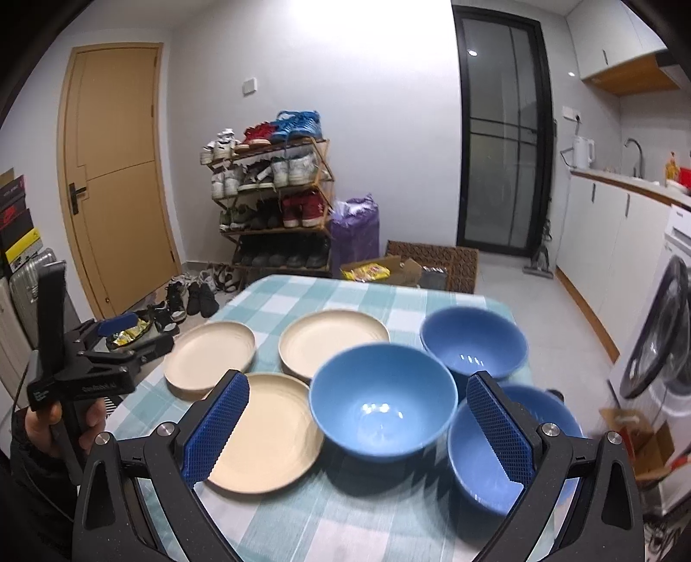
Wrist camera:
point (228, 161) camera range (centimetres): 123
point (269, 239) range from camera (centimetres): 148
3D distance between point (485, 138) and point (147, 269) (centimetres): 275
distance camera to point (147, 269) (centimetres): 162
